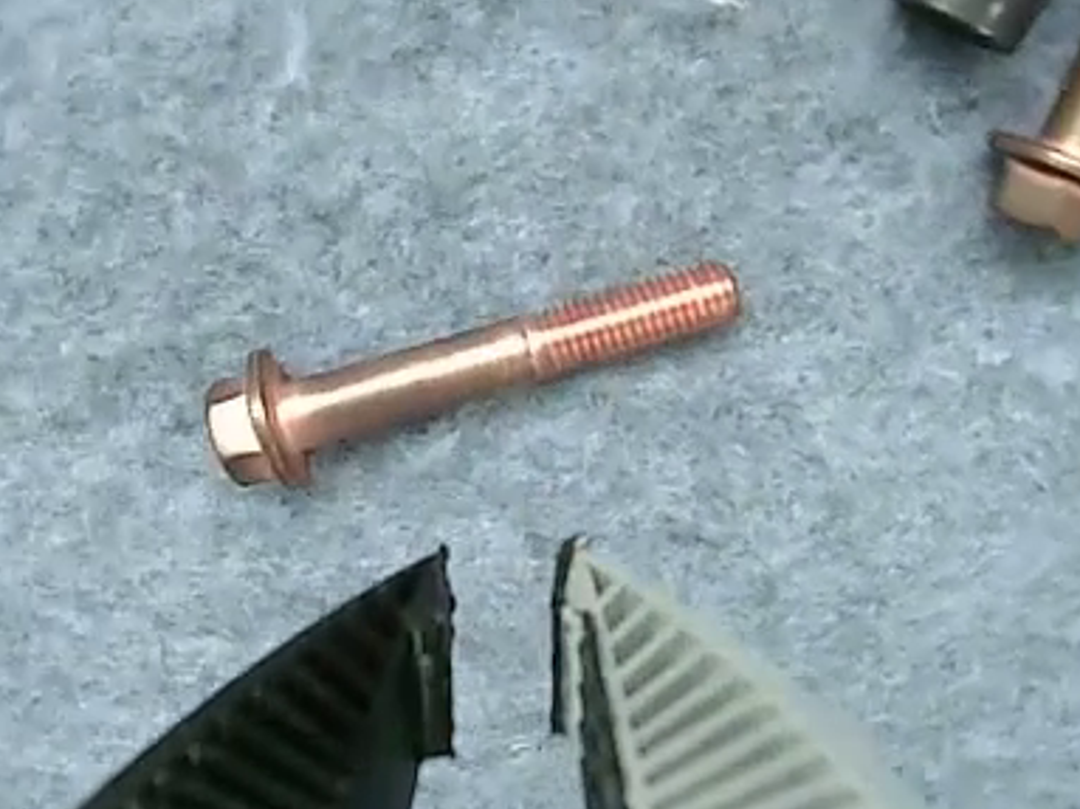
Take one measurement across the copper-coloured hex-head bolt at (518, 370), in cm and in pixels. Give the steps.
Real size ~ 7.0 cm
Edge pixels: (210, 430), (700, 335)
Size in the image = sqrt((700 - 210)**2 + (430 - 335)**2) = 499 px
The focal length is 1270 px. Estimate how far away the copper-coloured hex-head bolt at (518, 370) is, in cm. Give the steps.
Depth = focal length * real size / size in the image = 1270 * 7.0 / 499 = 17.8 cm
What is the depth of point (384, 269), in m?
0.181
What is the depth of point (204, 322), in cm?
18.5
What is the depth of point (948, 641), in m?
0.198
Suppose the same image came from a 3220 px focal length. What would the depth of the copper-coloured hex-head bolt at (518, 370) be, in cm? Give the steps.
Depth = focal length * real size / size in the image = 3220 * 7.0 / 499 = 45.2 cm
